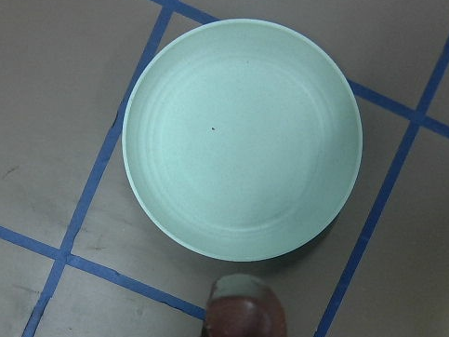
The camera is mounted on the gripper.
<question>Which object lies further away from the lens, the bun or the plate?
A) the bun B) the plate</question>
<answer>B) the plate</answer>
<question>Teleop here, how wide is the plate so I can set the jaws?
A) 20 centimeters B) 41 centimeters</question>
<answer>A) 20 centimeters</answer>
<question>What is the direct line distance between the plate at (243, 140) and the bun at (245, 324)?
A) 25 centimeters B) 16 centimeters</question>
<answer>A) 25 centimeters</answer>
